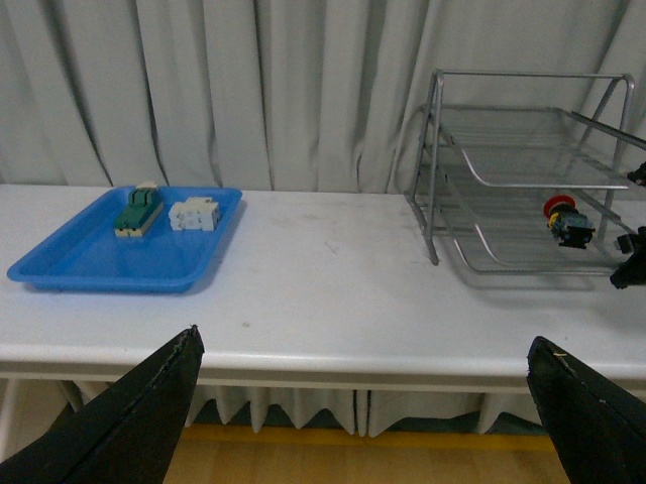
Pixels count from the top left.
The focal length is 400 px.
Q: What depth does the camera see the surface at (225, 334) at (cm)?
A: The camera is 47.8 centimeters from the surface at (225, 334).
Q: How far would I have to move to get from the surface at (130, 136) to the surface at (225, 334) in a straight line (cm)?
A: They're about 51.0 centimeters apart.
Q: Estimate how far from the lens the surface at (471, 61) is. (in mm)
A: Close to 682 millimeters.
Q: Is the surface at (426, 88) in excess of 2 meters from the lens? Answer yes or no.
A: no
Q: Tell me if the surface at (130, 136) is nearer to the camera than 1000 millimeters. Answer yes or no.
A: yes
